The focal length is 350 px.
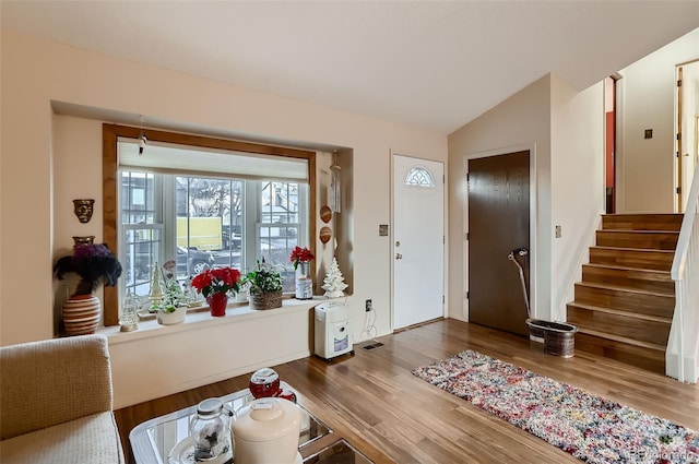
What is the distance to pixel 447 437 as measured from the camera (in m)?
2.13

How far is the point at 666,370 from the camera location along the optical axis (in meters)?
2.92

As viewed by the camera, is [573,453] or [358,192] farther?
[358,192]

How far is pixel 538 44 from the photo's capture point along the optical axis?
307 centimetres

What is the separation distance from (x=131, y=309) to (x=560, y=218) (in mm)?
4128

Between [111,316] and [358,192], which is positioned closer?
[111,316]

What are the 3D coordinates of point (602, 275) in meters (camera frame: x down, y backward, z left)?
(0.49, -4.00, -2.86)

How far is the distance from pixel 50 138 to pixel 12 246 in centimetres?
69

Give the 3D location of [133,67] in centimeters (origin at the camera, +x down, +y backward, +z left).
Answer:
(-114, -245, 149)

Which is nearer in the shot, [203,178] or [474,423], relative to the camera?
[474,423]

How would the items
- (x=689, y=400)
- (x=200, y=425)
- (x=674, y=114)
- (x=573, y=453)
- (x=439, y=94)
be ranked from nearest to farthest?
(x=200, y=425), (x=573, y=453), (x=689, y=400), (x=439, y=94), (x=674, y=114)

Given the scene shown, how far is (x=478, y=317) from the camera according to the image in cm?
434

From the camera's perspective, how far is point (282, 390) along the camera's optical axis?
1783 millimetres

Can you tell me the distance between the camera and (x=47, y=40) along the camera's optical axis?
2.17 meters

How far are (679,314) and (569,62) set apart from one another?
2.45m

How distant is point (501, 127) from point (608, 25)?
1.28 m

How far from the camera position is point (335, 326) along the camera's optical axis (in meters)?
3.30

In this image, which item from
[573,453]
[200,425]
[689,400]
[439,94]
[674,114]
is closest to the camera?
[200,425]

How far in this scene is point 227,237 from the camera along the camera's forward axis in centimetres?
335

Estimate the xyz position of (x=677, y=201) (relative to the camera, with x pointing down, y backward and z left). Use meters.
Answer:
(-0.42, -4.82, -4.47)

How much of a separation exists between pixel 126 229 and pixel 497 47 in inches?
134

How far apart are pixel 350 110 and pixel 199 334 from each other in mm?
2503

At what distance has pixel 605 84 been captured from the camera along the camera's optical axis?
16.5 ft
